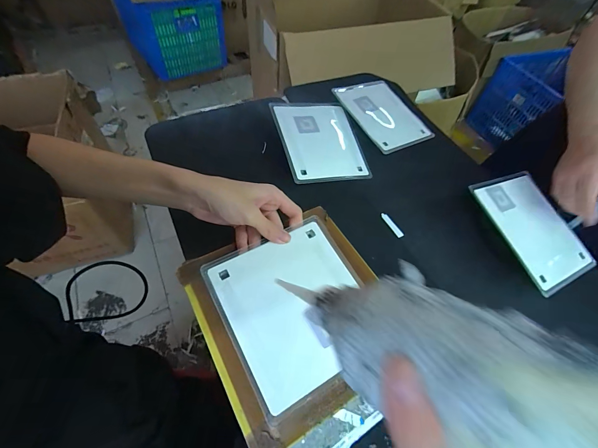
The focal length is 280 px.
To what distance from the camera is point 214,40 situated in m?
1.680

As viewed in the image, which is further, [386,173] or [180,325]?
[180,325]

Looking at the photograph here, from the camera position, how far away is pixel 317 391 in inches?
10.49

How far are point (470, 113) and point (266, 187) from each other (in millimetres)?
1759

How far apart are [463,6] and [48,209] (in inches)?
107.00

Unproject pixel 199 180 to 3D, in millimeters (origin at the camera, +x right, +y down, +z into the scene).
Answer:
(-109, -47, 312)

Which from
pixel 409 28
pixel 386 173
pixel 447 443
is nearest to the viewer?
pixel 447 443

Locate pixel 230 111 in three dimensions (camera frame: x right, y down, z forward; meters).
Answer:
(-0.148, -0.241, 0.610)

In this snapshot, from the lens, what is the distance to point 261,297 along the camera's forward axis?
1.027 feet

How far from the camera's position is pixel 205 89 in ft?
5.903

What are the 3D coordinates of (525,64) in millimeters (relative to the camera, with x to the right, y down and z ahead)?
(1139, -800, 1430)

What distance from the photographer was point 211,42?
1668 mm

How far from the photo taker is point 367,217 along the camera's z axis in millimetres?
464

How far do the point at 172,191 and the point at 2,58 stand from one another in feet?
5.331

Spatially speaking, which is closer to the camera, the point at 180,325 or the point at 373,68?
the point at 373,68

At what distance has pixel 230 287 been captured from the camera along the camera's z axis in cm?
31.3

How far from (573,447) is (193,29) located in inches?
77.32

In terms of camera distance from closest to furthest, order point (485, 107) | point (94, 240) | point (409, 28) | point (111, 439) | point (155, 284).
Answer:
point (111, 439), point (409, 28), point (94, 240), point (155, 284), point (485, 107)

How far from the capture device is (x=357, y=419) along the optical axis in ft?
0.998

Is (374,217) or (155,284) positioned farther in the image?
(155,284)

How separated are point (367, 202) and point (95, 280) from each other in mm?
1186

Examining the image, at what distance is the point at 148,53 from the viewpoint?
5.252 feet

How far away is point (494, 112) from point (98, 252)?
202.0 cm
